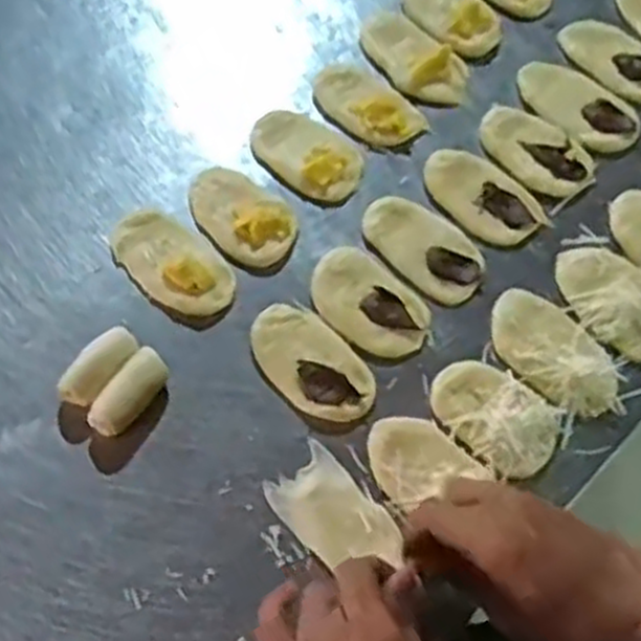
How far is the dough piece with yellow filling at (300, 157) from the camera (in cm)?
63.6
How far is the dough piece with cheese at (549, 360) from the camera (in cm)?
56.7
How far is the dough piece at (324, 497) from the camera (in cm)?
53.4
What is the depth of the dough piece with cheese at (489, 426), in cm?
54.8
